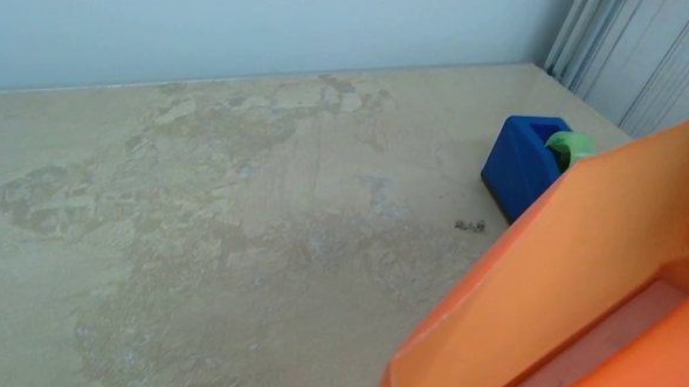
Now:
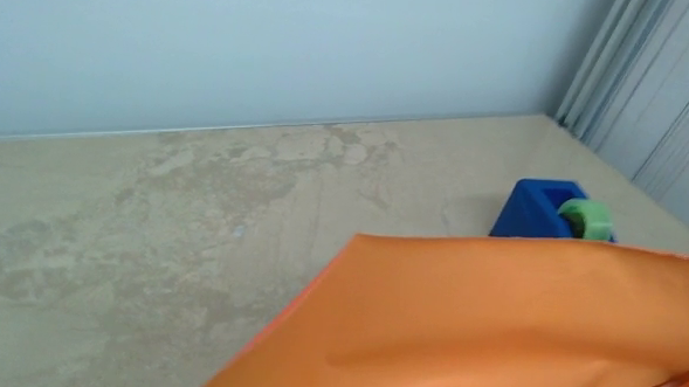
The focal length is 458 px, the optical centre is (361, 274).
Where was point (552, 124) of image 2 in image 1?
[541, 73]
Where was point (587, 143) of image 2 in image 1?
[575, 90]
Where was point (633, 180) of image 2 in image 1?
[620, 125]
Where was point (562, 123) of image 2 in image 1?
[550, 72]
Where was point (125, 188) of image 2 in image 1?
[134, 136]
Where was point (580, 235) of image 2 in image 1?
[566, 165]
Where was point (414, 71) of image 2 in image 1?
[405, 22]
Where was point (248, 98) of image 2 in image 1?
[243, 51]
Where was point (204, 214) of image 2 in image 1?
[211, 158]
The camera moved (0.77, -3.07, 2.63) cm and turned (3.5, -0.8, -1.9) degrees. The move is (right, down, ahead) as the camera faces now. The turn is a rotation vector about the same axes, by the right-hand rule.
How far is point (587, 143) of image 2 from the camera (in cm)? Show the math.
Match in image 1: (575, 90)
Lens distortion: small
With the camera's turn undone = (575, 90) rotated by (-3.5, 0.8, 1.9) degrees = (584, 128)
Parallax in y = 128 − 143 = -15 px
Pixels from centre = 128 − 274 = -146 px
Depth = (focal length × move down − pixels from centre × move ahead) / parallax = (458 × (-3.07) − (-146) × 2.63) / (-15) = (-1406.06 − (-383.98)) / (-15) = -1022.08 / (-15) = 68.1 cm
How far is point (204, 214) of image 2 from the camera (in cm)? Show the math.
Match in image 1: (211, 158)
Lens distortion: small
With the camera's turn undone = (211, 158) rotated by (-3.5, 0.8, 1.9) degrees = (223, 183)
Parallax in y = 183 − 214 = -31 px
Pixels from centre = 183 − 274 = -91 px
Depth = (focal length × move down − pixels from centre × move ahead) / parallax = (458 × (-3.07) − (-91) × 2.63) / (-31) = (-1406.06 − (-239.33)) / (-31) = -1166.73 / (-31) = 37.6 cm
